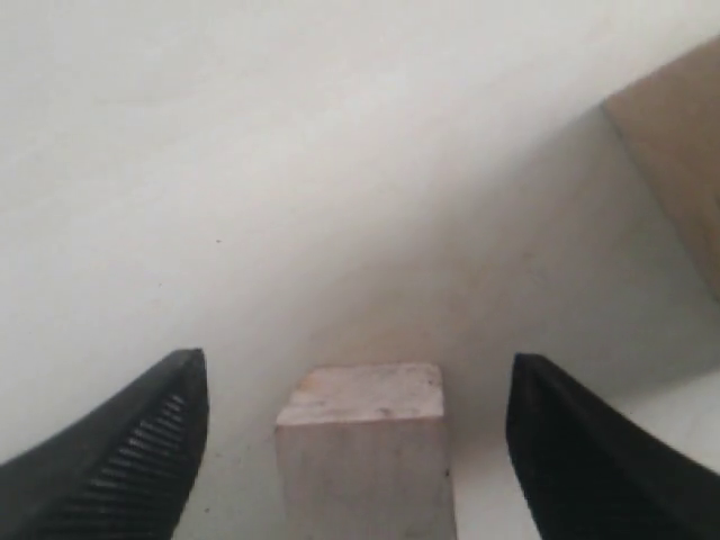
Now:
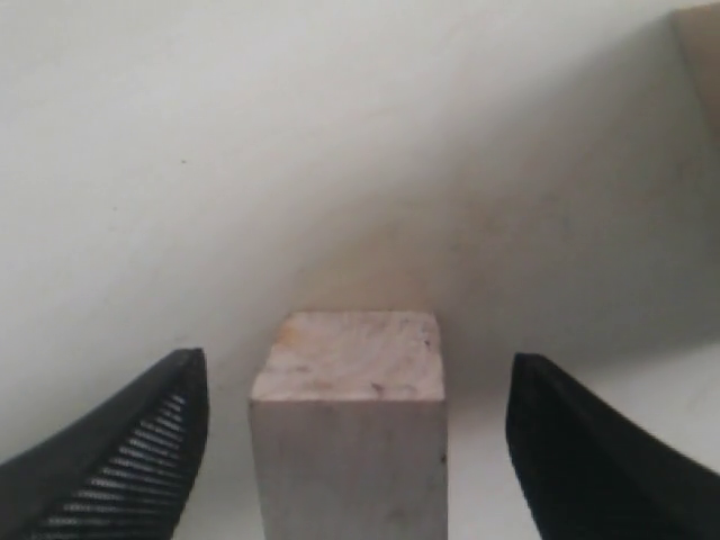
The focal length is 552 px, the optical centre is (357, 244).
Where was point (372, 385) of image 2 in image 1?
[381, 409]
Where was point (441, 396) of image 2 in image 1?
[441, 413]
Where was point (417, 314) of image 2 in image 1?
[422, 365]
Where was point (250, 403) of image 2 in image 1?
[275, 428]
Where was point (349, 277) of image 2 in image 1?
[360, 334]
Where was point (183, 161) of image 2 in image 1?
[220, 240]
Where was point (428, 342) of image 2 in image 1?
[430, 382]
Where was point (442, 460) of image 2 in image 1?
[447, 475]
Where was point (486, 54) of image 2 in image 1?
[460, 144]
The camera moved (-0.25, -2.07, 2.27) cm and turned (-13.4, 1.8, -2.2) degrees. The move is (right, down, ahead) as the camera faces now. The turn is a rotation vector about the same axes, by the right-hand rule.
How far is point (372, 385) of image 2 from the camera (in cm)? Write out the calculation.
Match in image 1: (381, 409)
Lens distortion: small
Without the rotation = (381, 409) rotated by (13.4, -1.8, 2.2) degrees = (359, 276)
Disparity in y = 276 - 385 = -109 px
Pixels from centre = 276 - 244 = 32 px
Depth = (focal length * move down - pixels from centre * move ahead) / disparity = (552 * (-2.07) - 32 * 2.27) / (-109) = (-1142.64 - 72.64) / (-109) = -1215.28 / (-109) = 11.1 cm
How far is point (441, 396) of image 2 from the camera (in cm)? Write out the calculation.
Match in image 1: (441, 413)
Lens distortion: small
Without the rotation = (441, 413) rotated by (13.4, -1.8, 2.2) degrees = (416, 281)
Disparity in y = 281 - 396 = -115 px
Pixels from centre = 281 - 244 = 37 px
Depth = (focal length * move down - pixels from centre * move ahead) / disparity = (552 * (-2.07) - 37 * 2.27) / (-115) = (-1142.64 - 83.99) / (-115) = -1226.63 / (-115) = 10.7 cm
